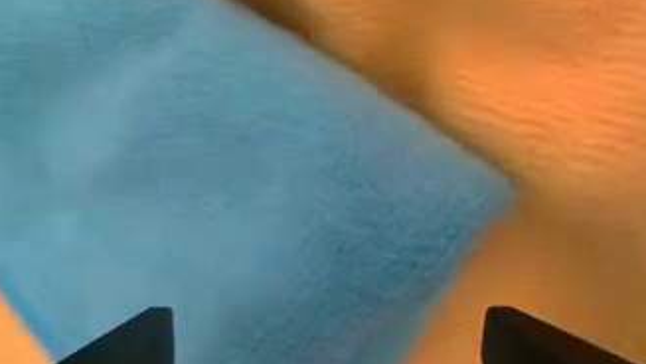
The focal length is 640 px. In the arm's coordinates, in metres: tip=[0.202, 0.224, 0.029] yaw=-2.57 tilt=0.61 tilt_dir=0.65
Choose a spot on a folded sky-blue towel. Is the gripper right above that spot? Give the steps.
Folded sky-blue towel: pixel (164, 200)
Where the gripper would land: (347, 323)
Offset right in the picture ≈ -0.044 m
Offset up in the picture ≈ 0.013 m
Picture right, in the arm's axes = (cos(yaw), sin(yaw)) = (cos(-2.57), sin(-2.57)) = (-0.841, -0.541)
Picture up, in the arm's axes = (-sin(yaw), cos(yaw)) = (0.541, -0.841)
Move = offset right × picture right + offset up × picture up = -0.044 × (-0.841, -0.541) + 0.013 × (0.541, -0.841) = (0.044, 0.013) m
New position = tip + move = (0.202, 0.224) + (0.044, 0.013) = (0.246, 0.237) m
Length of the move = √(0.044² + 0.013²) = 0.046 m
Lined up (within 0.02 m)? 0.046 ≥ 0.02, so no
